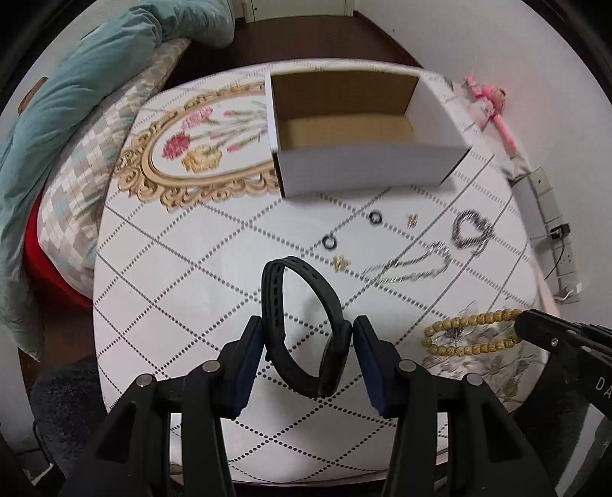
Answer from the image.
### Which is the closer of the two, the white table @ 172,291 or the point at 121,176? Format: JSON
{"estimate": "white table @ 172,291"}

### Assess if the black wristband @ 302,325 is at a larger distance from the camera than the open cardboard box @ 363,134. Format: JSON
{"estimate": false}

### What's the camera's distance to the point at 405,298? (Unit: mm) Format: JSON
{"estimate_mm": 197}

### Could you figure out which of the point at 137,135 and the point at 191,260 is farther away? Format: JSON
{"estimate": "point at 137,135"}

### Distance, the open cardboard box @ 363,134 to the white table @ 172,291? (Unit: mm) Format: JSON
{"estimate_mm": 264}

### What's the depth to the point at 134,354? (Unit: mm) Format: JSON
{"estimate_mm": 180}

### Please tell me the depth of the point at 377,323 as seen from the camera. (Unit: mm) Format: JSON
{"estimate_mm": 191}

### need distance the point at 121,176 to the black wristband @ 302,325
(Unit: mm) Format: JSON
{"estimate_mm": 310}

